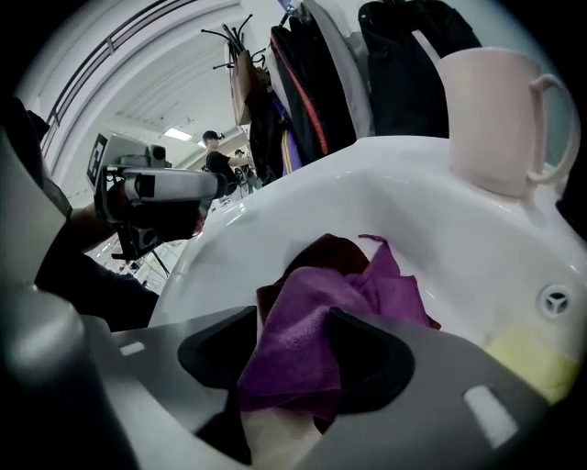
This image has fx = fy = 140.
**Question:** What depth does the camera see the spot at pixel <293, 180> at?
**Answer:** Around 22.1 cm.

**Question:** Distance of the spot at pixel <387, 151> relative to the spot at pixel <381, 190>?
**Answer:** Around 7.7 cm.

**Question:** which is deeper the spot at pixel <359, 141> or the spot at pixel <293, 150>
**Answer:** The spot at pixel <293, 150>.

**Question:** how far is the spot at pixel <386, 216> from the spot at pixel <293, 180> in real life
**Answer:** Around 15.3 cm.

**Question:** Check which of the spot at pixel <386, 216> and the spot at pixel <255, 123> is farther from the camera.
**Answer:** The spot at pixel <255, 123>.

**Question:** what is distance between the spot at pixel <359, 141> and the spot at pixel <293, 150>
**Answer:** Around 41.7 cm.

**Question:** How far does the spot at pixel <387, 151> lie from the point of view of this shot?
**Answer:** Around 15.8 cm.

